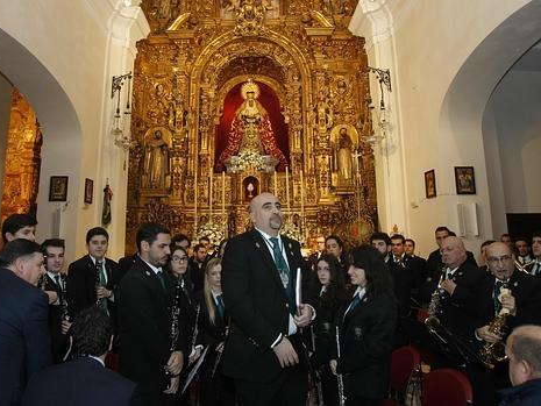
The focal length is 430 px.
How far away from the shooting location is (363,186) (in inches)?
430

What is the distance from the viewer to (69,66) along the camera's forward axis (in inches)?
303

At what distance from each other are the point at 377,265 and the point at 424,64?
21.5 feet

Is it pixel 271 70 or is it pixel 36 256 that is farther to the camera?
pixel 271 70

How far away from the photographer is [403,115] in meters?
9.37

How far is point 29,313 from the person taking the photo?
6.73 feet

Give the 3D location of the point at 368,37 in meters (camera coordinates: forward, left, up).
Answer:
(10.64, -2.40, 4.08)

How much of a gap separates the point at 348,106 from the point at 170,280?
9.58m

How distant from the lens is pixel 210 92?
12156mm

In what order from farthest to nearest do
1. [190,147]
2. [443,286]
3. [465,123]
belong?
1. [190,147]
2. [465,123]
3. [443,286]

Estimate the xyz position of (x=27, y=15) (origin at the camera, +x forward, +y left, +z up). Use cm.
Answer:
(633, 371, 286)

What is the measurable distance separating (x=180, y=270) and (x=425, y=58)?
22.6 feet

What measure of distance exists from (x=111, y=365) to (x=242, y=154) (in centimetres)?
850

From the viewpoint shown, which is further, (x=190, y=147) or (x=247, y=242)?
(x=190, y=147)

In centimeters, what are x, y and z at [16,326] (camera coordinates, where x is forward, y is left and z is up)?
(201, 123, -60)

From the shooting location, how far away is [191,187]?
11.5 m

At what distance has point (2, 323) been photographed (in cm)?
197

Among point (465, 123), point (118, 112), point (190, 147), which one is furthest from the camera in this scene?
point (190, 147)

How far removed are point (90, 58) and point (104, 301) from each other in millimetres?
6266

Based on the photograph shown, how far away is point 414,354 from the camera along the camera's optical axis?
3.33 metres

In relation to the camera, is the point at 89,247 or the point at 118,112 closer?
the point at 89,247

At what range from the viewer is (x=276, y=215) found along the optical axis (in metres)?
2.85

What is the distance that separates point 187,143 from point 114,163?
101 inches
